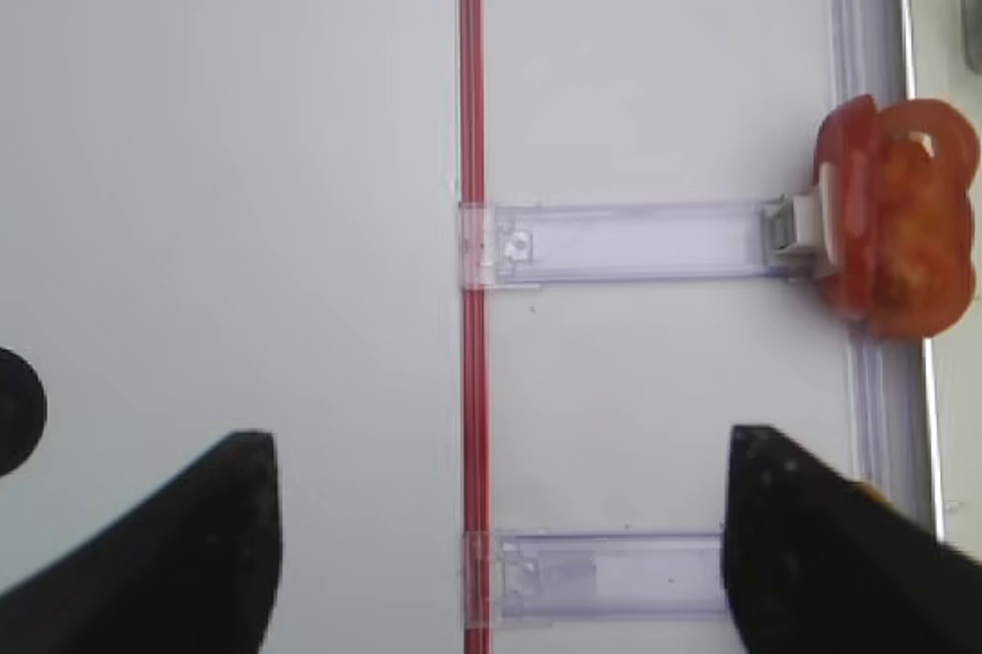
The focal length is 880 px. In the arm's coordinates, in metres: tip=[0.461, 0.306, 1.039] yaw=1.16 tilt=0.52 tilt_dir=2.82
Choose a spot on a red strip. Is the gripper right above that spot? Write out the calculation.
Red strip: at (477, 423)
Spot straight below the gripper: (527, 441)
Gap right in the image ≈ -0.022 m
Gap up in the image ≈ 0.008 m
Image right, in the arm's axes = (cos(yaw), sin(yaw)) = (cos(1.16), sin(1.16)) = (0.399, 0.917)
Image up, in the arm's axes = (-sin(yaw), cos(yaw)) = (-0.917, 0.399)
Move = gap right × image right + gap up × image up = -0.022 × (0.399, 0.917) + 0.008 × (-0.917, 0.399) = (-0.016, -0.017) m
Target = tip + move = (0.461, 0.306) + (-0.016, -0.017) = (0.445, 0.289) m
Length of the move = √((-0.016)² + (-0.017)²) = 0.023 m
Lined up (within 0.02 m)? 0.023 ≥ 0.02, so no
